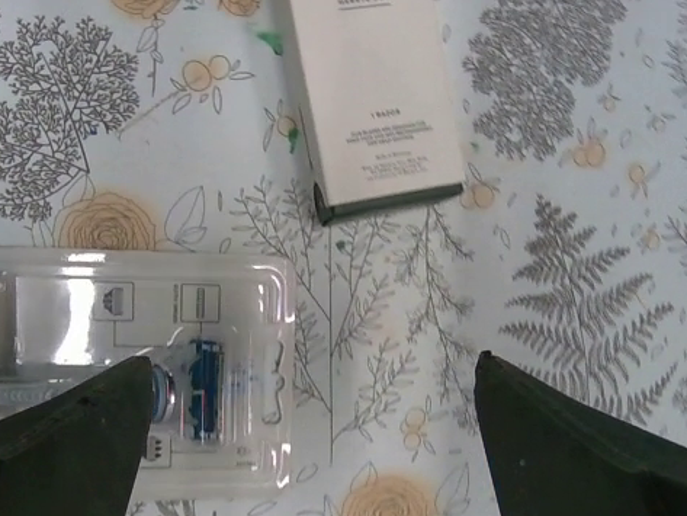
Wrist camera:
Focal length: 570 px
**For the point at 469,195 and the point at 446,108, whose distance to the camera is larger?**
That would be the point at 469,195.

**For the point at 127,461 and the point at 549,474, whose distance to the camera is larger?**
That would be the point at 127,461.

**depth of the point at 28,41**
It's roughly 225 millimeters from the lens.

